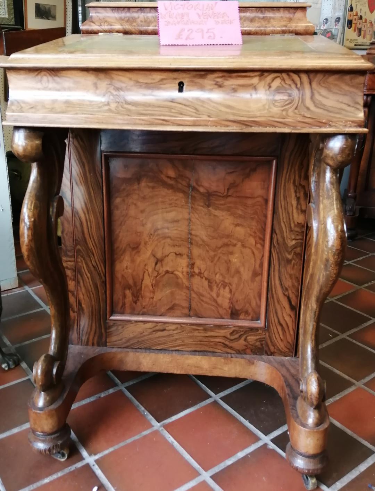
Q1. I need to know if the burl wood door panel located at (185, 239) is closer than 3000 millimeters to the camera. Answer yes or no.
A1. yes

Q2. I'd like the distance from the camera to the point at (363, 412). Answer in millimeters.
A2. Around 1402 millimeters.

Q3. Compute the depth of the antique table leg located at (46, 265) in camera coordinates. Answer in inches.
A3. It's 47.6 inches away.

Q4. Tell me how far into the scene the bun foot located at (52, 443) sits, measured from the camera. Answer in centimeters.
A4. Depth: 123.7 centimeters.

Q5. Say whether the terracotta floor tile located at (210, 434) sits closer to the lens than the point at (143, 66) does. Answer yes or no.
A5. no

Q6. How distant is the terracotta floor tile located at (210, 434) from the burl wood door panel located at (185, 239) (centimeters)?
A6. Close to 35.0 centimeters.

